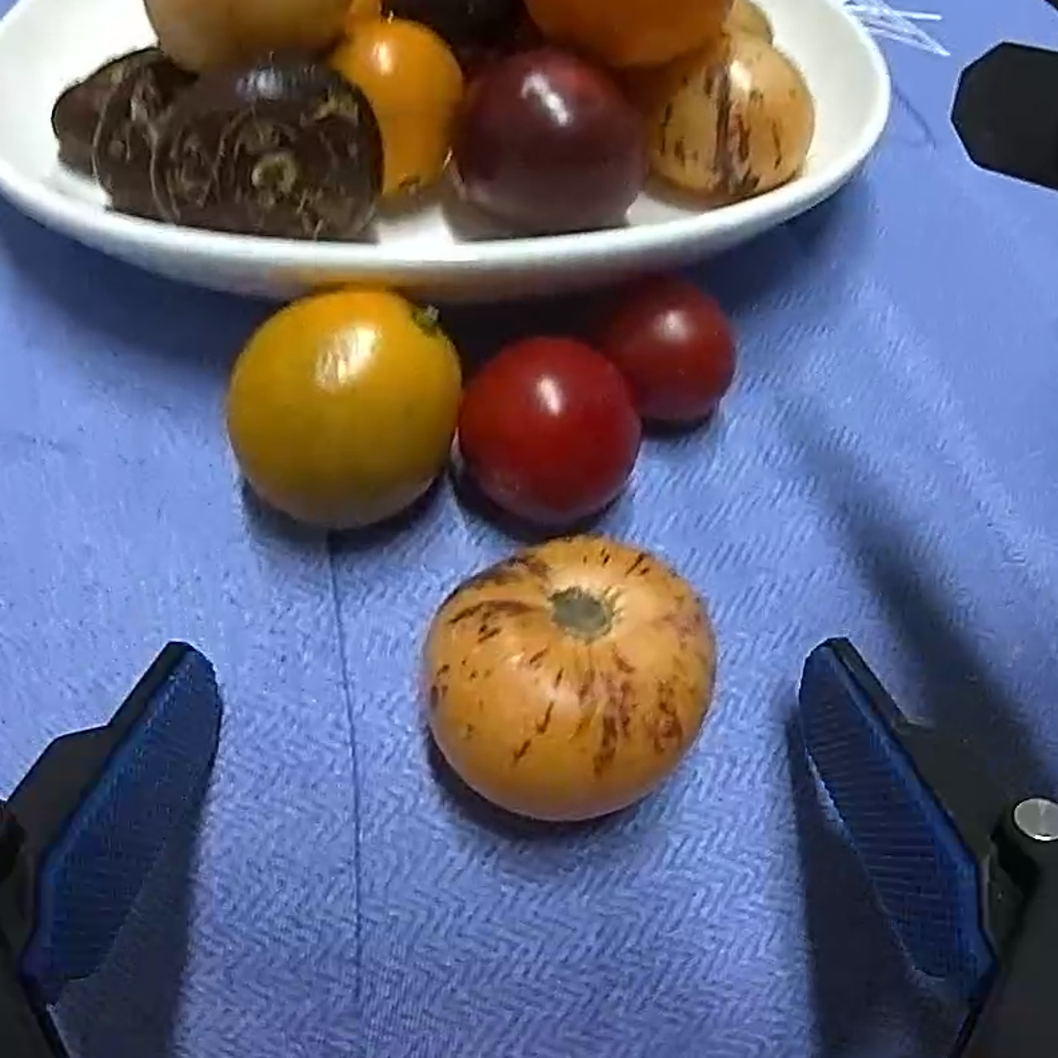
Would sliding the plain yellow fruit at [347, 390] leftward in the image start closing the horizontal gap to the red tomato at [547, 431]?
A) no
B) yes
A)

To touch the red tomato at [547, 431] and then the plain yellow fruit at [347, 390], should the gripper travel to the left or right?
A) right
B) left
B)

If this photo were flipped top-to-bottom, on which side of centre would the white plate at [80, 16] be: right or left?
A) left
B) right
A)

